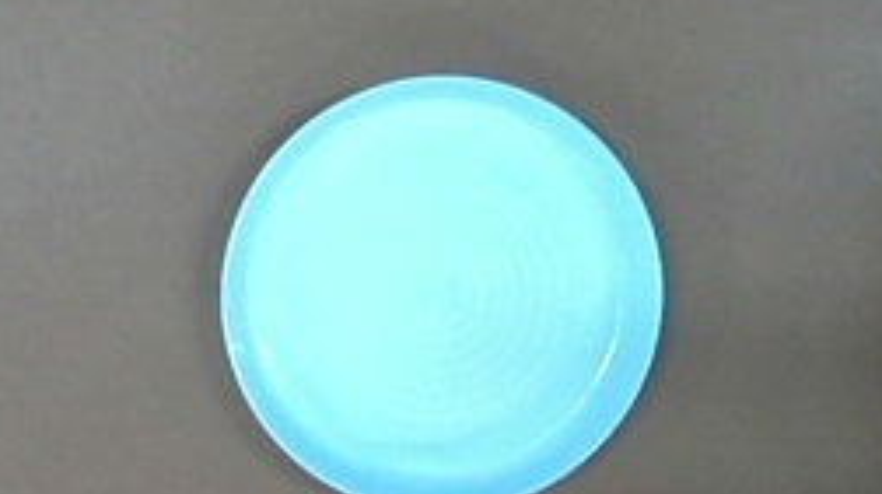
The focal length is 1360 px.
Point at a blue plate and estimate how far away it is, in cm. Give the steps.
Pixel: (439, 292)
Endpoints: (288, 141), (598, 451)
Apparent span = √((598 − 288)² + (451 − 141)²) = 438 px
True span ≈ 18.8 cm
Distance = focal length × true span ÷ apparent span = 1360 × 18.8 ÷ 438 = 58.4 cm
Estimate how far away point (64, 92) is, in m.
0.590
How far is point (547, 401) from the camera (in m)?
0.590
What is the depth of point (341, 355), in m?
0.594
